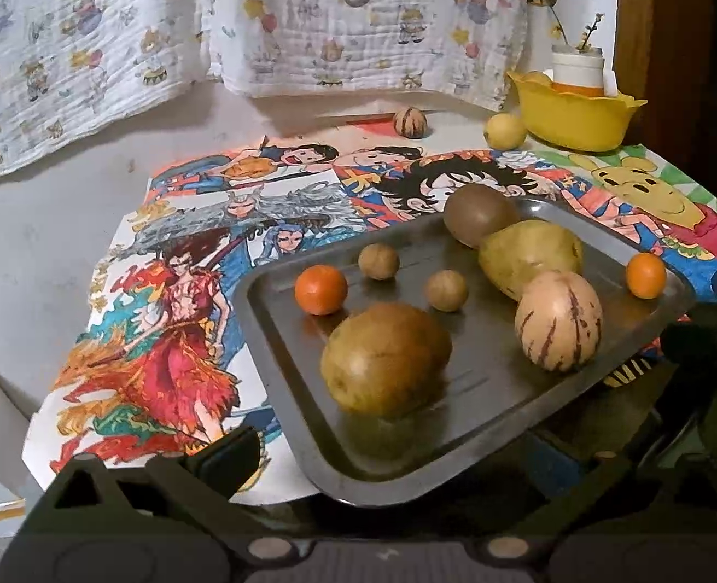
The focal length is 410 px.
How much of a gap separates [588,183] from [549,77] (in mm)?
274

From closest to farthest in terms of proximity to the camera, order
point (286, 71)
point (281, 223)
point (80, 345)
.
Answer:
point (80, 345), point (281, 223), point (286, 71)

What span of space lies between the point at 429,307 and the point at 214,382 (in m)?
0.142

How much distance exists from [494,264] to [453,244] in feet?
0.235

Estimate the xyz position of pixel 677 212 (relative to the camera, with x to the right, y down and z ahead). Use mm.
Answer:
(391, -111, 383)

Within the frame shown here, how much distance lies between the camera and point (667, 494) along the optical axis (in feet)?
0.193

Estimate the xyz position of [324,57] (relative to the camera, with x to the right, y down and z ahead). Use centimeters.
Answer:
(-5.3, -32.9, 49.9)

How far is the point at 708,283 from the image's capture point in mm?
238

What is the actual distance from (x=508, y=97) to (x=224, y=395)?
64.4cm

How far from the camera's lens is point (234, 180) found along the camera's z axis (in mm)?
488

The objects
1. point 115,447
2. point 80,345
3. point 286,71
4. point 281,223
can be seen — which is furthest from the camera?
point 286,71

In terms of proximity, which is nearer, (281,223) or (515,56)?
(281,223)

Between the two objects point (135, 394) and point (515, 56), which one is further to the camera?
point (515, 56)

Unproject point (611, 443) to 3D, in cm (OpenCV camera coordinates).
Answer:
(12.9, 7.6, 16.7)

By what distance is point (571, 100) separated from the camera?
0.458 metres

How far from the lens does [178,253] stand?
32.9cm

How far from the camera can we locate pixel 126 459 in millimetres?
162

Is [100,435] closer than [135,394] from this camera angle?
Yes

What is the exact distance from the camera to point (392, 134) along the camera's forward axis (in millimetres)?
589

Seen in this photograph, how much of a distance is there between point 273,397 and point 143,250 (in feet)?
0.773

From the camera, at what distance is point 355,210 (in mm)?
387

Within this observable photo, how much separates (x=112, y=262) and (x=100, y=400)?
167 millimetres

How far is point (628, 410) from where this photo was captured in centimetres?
18.2
